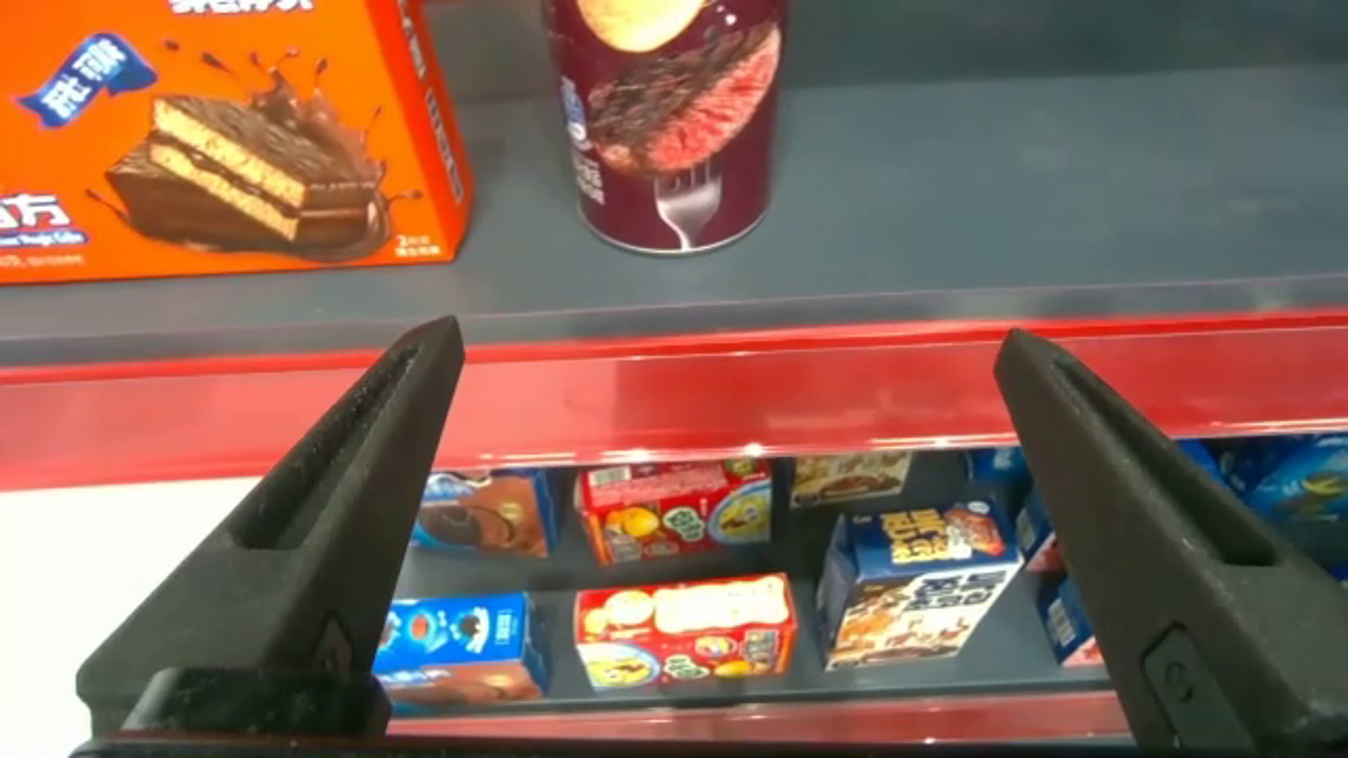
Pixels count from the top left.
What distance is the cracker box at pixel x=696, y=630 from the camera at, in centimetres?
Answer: 46.4 cm
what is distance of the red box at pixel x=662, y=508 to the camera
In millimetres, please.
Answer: 540 mm
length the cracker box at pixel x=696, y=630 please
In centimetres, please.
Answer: 14.7 cm
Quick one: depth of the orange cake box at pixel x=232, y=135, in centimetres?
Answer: 19.0 cm
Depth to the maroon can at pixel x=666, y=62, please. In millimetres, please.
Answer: 177 mm
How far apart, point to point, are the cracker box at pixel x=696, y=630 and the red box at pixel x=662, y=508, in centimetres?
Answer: 10.6 cm
